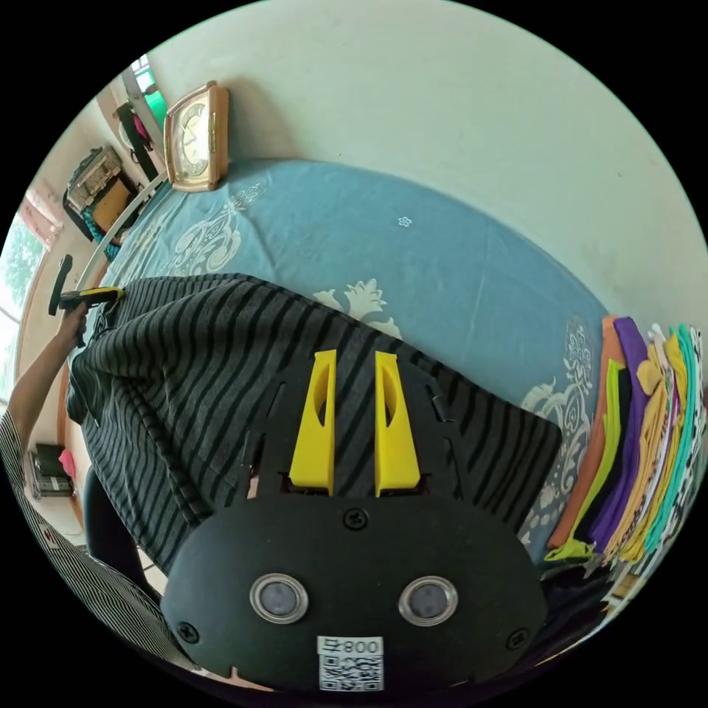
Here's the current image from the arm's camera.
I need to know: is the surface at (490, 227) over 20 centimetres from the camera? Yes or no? Yes.
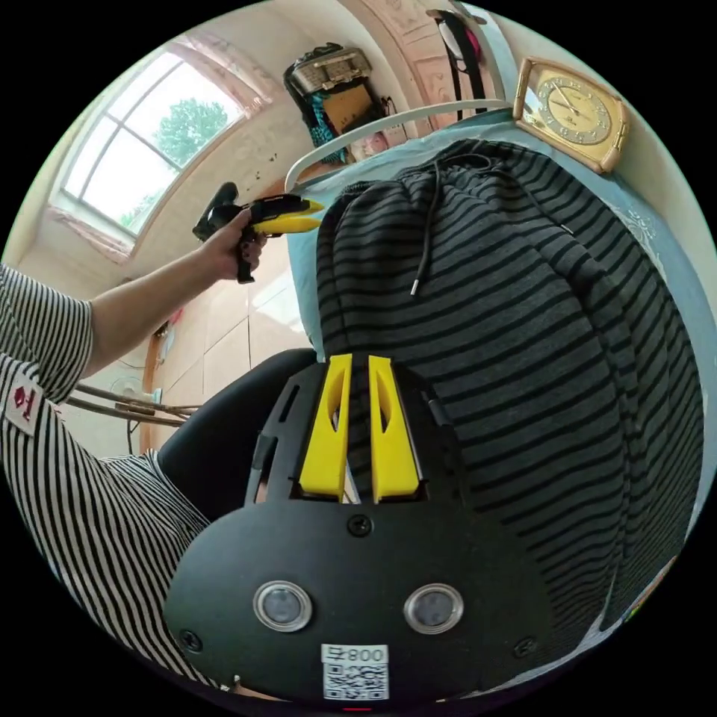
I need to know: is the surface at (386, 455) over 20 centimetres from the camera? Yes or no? No.
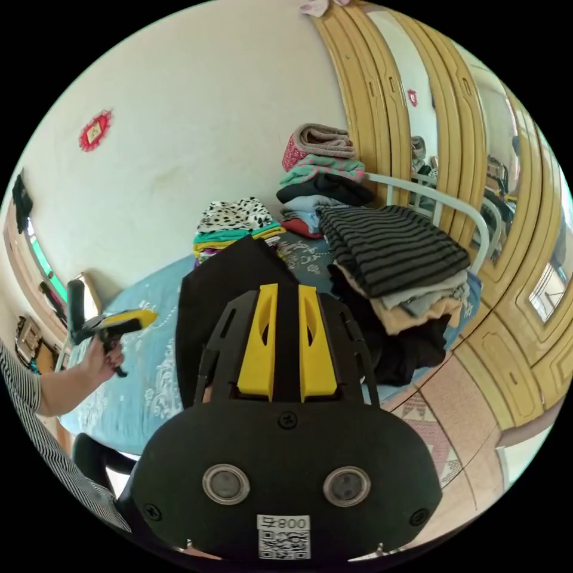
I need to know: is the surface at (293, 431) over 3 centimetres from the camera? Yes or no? Yes.
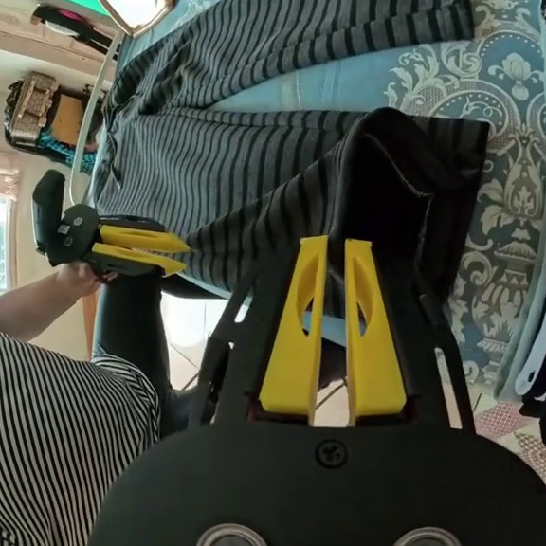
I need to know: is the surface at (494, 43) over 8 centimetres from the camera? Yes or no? Yes.
